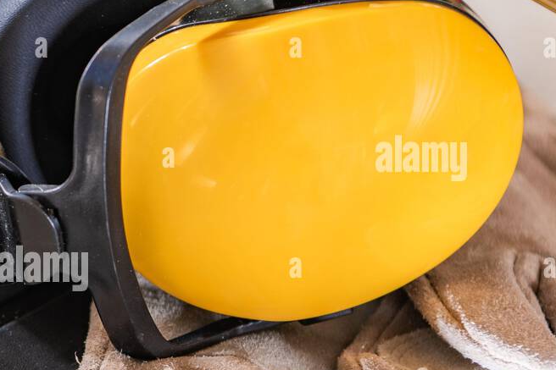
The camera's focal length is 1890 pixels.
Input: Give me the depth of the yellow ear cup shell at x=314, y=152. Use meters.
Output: That's 0.453 meters.
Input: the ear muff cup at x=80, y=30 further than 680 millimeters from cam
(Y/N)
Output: N
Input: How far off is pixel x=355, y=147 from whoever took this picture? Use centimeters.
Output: About 45.5 centimeters.
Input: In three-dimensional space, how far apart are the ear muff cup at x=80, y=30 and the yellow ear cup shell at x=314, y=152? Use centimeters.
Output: Roughly 7.1 centimeters in a straight line.
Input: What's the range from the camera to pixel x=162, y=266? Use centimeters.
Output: That's 47.7 centimeters.
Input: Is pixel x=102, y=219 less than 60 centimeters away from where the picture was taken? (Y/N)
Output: Y
